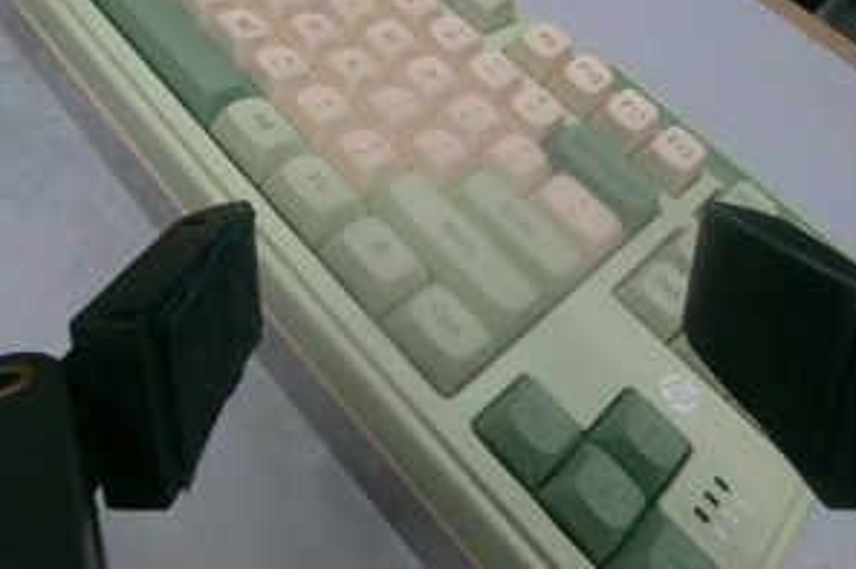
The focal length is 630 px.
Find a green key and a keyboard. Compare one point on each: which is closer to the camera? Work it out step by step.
Green key: at (524, 426), depth ≈ 13.2 cm
Keyboard: at (316, 64), depth ≈ 18.8 cm
Comparison: 13.2 < 18.8
Closer: green key
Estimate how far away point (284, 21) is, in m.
0.194
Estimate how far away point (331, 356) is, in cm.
14.4
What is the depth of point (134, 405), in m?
0.066
